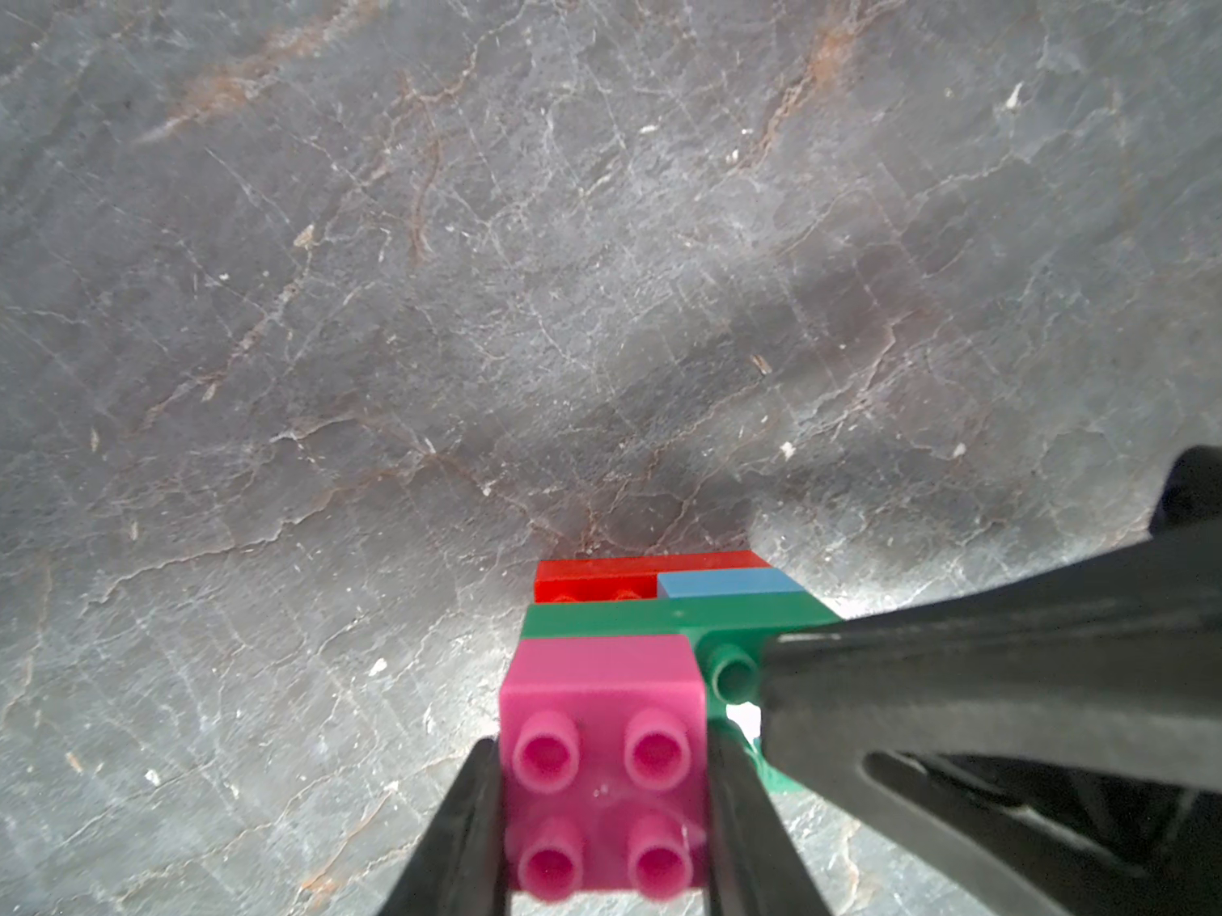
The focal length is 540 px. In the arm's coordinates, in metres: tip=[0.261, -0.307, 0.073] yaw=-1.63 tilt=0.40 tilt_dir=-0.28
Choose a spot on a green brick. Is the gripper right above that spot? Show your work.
Green brick: at (674, 617)
Going straight down, the gripper lands at: (599, 779)
Offset right in the image ≈ 0.018 m
Offset up in the image ≈ 0.022 m
Image right, in the arm's axes = (cos(yaw), sin(yaw)) = (cos(-1.63), sin(-1.63)) = (-0.059, -0.998)
Image up, in the arm's axes = (-sin(yaw), cos(yaw)) = (0.998, -0.059)
Move = offset right × image right + offset up × image up = 0.018 × (-0.059, -0.998) + 0.022 × (0.998, -0.059) = (0.021, -0.019) m
New position = tip + move = (0.261, -0.307) + (0.021, -0.019) = (0.282, -0.326) m
Length of the move = √(0.021² + (-0.019)²) = 0.028 m
Lined up (within 0.02 m)? 0.028 ≥ 0.02, so no
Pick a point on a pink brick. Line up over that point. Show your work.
Pink brick: at (601, 698)
Going straight down, the gripper lands at: (599, 779)
Offset right in the image ≈ 0.000 m
Offset up in the image ≈ 0.020 m
Image right, in the arm's axes = (cos(yaw), sin(yaw)) = (cos(-1.63), sin(-1.63)) = (-0.059, -0.998)
Image up, in the arm's axes = (-sin(yaw), cos(yaw)) = (0.998, -0.059)
Move = offset right × image right + offset up × image up = 0.000 × (-0.059, -0.998) + 0.020 × (0.998, -0.059) = (0.020, -0.001) m
New position = tip + move = (0.261, -0.307) + (0.020, -0.001) = (0.281, -0.308) m
Length of the move = √(0.020² + (-0.001)²) = 0.02002 m
Lined up already (within 0.02 m)? 0.02002 ≥ 0.02, so no
